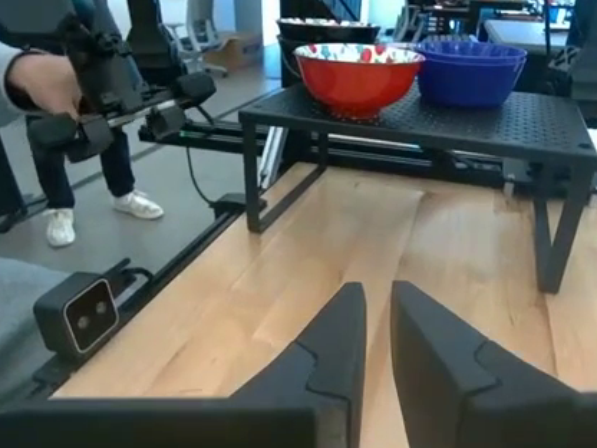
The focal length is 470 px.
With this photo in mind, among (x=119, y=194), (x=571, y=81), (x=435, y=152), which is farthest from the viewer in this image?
(x=119, y=194)

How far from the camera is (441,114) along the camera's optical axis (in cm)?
44.9

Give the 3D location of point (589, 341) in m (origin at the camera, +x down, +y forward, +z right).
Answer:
(0.095, 0.359, 0.235)

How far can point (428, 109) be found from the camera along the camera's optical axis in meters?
0.465

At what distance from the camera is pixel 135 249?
213.7 cm

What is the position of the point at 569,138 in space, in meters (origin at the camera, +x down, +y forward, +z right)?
(-0.074, 0.385, 0.233)

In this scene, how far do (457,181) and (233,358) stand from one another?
425 millimetres

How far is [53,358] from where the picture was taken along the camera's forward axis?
1.167ft

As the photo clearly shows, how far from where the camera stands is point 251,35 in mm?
5172

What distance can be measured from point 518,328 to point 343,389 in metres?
0.368

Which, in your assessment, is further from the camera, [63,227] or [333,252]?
[63,227]

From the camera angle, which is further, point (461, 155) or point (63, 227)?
point (63, 227)

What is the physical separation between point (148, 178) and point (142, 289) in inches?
101.75

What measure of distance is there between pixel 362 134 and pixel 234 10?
207.93 inches

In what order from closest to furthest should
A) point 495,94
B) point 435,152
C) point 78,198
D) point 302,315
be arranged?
point 302,315 < point 495,94 < point 435,152 < point 78,198

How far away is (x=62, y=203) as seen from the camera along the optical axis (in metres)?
2.260

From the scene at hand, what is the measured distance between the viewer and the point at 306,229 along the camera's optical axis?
1.743 ft

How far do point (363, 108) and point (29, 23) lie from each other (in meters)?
0.270

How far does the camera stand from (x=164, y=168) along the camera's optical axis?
301.8 centimetres

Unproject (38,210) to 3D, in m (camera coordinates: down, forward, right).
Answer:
(-0.070, 2.517, -1.336)

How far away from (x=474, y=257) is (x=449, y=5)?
3.415 meters

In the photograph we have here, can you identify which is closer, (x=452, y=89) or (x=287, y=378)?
(x=287, y=378)

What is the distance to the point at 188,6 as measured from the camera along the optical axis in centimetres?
460.7
